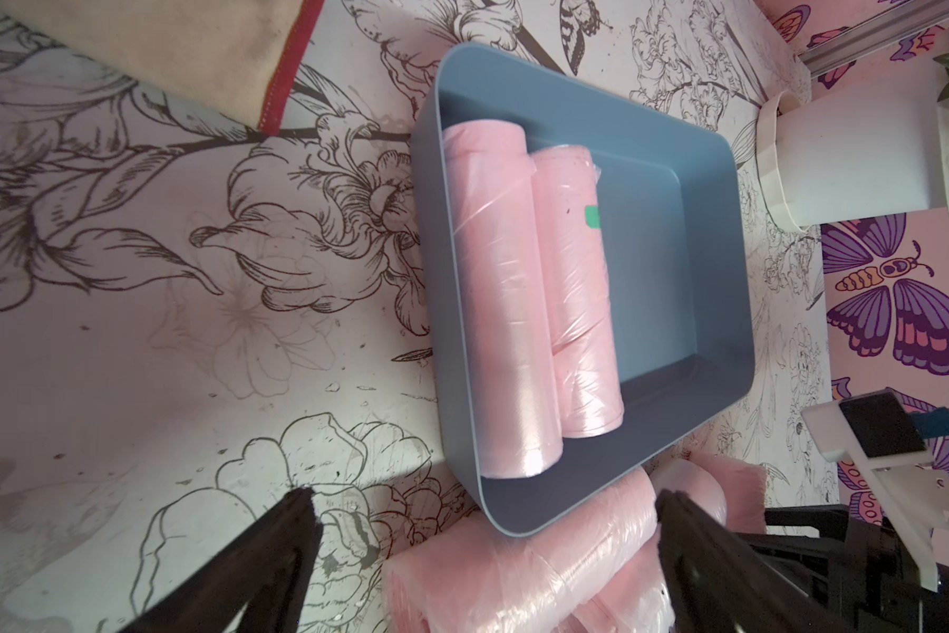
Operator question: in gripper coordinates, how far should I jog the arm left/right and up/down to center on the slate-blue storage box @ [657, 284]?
13.0 cm to the right, 2.0 cm down.

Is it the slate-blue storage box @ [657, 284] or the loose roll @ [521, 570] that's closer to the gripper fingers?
The loose roll.

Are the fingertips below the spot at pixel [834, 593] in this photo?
No.

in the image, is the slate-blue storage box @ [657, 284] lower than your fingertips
No.

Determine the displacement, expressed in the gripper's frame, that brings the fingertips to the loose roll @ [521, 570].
1.2 cm to the right, 5.7 cm down, 1.7 cm forward.

